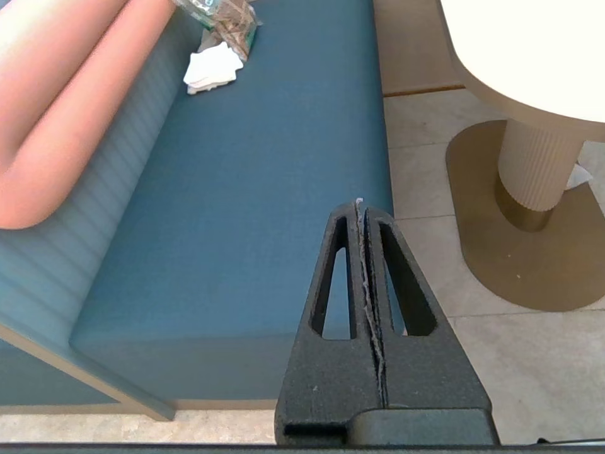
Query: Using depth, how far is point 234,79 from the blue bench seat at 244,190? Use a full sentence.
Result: distance from point 234,79 to the blue bench seat at 244,190 is roughly 16.0 inches
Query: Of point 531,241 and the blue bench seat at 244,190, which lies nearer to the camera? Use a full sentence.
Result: Looking at point 531,241 and the blue bench seat at 244,190, the camera sits closer to the blue bench seat at 244,190.
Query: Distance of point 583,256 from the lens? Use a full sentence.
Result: The estimated depth of point 583,256 from the camera is 40.5 inches.
